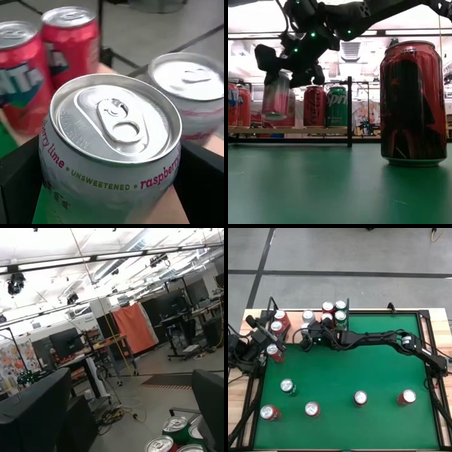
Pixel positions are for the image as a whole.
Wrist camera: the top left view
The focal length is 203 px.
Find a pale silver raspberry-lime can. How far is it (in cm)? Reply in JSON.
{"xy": [110, 155], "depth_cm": 7.0}
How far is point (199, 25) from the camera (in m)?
2.429
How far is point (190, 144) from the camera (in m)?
0.092
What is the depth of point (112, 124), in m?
0.078
